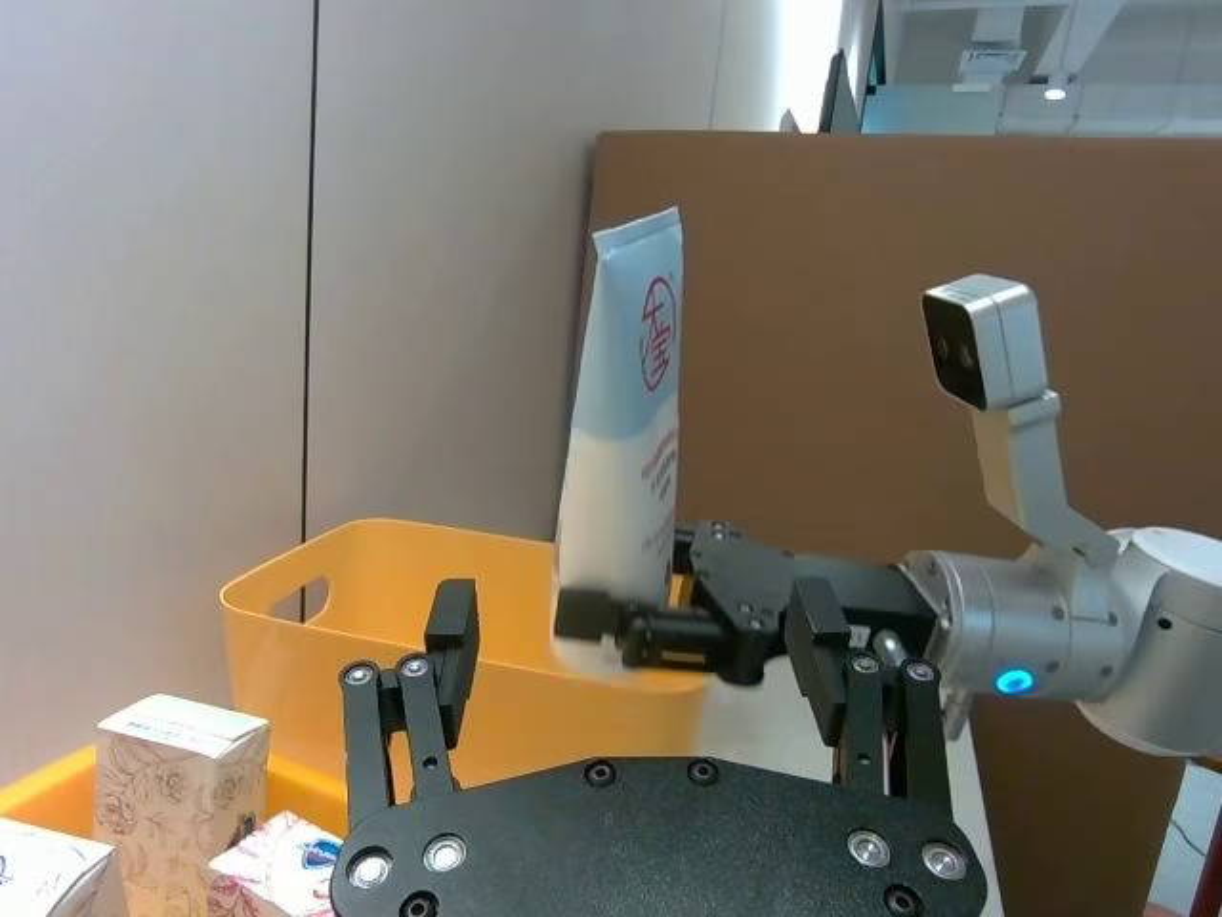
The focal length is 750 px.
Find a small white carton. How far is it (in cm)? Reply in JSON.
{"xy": [180, 763], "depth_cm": 32.0}
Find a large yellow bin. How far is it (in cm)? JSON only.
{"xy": [537, 717], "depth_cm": 40.3}
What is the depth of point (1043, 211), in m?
0.721
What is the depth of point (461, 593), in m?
0.178
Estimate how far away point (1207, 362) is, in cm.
68.2
